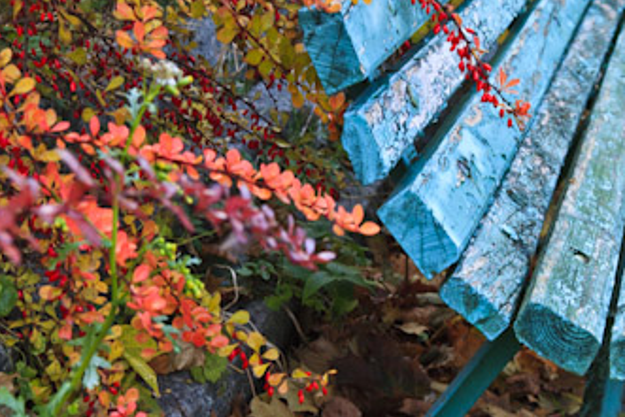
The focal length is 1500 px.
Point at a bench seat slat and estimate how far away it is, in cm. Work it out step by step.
Pixel: (529, 185)
Opposite edges: (469, 321), (608, 0)
Apparent size = √((608 - 469)² + (321 - 0)²) = 350 px
True size ≈ 37.5 cm
Depth = focal length · true size / apparent size = 1500 · 37.5 / 350 = 160.7 cm
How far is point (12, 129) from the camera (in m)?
1.33
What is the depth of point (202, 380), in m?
1.69
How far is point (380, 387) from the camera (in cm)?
194.2
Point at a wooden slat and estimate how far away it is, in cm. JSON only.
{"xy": [478, 140], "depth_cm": 164.0}
